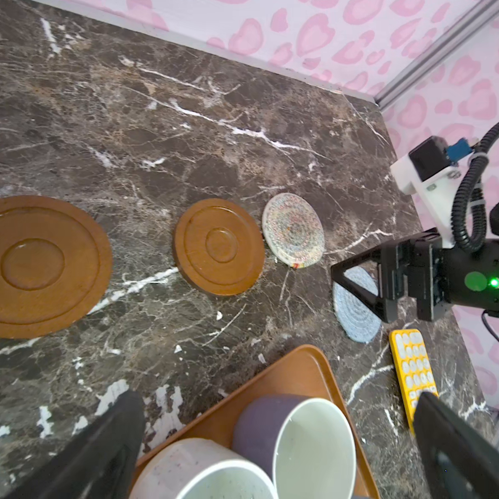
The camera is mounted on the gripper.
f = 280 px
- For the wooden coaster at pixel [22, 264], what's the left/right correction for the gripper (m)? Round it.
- 0.20 m left.
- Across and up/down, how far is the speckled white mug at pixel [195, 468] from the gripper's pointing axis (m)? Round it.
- Move 0.05 m left and 0.11 m down.
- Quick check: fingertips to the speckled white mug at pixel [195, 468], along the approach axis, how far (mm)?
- 41 mm more.
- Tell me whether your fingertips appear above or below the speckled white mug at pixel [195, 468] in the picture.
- In the picture, the fingertips are above the speckled white mug at pixel [195, 468].
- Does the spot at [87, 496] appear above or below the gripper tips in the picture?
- The spot at [87, 496] appears below the gripper tips in the picture.
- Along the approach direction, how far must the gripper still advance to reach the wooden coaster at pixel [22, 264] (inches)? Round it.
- The wooden coaster at pixel [22, 264]: 5 in.
